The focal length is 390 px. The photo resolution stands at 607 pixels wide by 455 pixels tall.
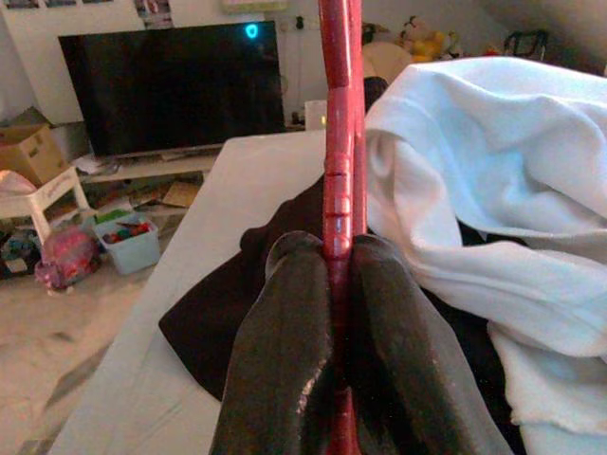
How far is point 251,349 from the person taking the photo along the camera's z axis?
0.061m

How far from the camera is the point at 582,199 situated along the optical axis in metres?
0.195

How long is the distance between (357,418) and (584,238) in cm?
17.6

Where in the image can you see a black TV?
[171,84]

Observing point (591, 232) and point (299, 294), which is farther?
point (591, 232)

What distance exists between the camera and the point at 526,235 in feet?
0.707

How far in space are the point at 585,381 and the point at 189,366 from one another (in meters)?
0.200

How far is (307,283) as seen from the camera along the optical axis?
2.68 inches

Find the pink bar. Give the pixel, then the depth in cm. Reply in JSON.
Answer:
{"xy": [338, 142], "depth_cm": 8.8}

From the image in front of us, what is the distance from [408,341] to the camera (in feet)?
0.193

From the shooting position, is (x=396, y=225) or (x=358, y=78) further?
(x=396, y=225)

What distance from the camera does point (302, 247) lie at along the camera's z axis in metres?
0.080

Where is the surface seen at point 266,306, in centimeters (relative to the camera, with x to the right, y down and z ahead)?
(-0.7, 1.4, 6.6)

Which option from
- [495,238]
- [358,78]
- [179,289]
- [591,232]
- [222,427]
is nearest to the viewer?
[222,427]

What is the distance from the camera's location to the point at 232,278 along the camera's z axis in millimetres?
272

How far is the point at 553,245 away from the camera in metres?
0.204

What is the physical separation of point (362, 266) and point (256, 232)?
24.9 cm

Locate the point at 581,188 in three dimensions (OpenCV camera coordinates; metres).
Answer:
(0.141, -0.019, 0.195)

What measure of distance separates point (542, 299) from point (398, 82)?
15.2cm
